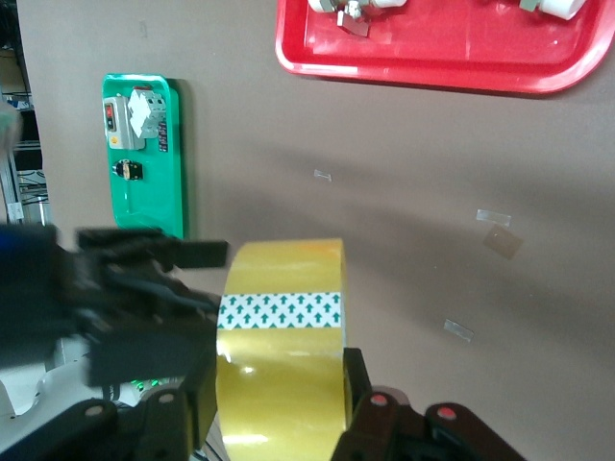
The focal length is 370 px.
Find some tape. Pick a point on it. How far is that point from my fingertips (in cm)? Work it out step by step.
Where the fingertips would meet: at (285, 367), depth ≈ 16.4 cm
Tape: at (282, 405), depth ≈ 14.5 cm
Forward = object depth − fingertip depth = 14.5 − 16.4 = -1.9 cm
Right of the fingertips ≈ 0.0 cm
Down from the fingertips ≈ 0.8 cm
Distance = √(forward² + right² + down²) = √((-1.9)² + 0.0² + 0.8²) = 2.1 cm
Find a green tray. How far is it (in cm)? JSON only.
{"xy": [148, 202], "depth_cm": 78.8}
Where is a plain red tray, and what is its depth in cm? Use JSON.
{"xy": [492, 45], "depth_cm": 32.4}
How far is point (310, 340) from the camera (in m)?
0.145
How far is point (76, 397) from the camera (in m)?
0.627
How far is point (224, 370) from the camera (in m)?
0.148
